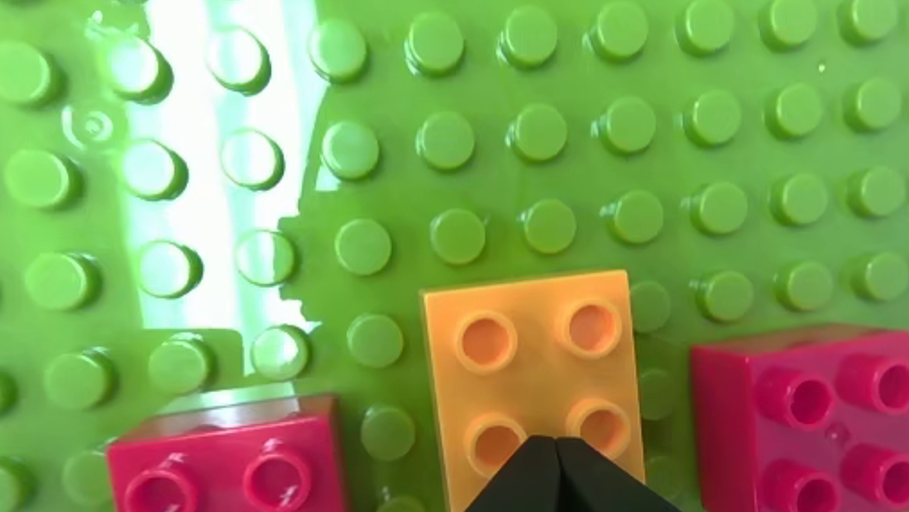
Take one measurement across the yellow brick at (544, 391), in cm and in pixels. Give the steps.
Physical span ≈ 3.2 cm
Opposite edges: (436, 404), (634, 381)
Span in the image = sqrt((634 - 436)^2 + (404 - 381)^2) = 199 px
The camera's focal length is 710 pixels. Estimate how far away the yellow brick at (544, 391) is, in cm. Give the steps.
Distance = focal length * physical span / span in the image = 710 * 3.2 / 199 = 11.4 cm
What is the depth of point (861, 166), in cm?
13.4
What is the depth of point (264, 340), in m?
0.121
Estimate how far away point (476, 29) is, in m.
0.121
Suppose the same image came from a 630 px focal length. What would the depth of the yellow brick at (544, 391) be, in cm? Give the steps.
Distance = focal length * physical span / span in the image = 630 * 3.2 / 199 = 10.1 cm
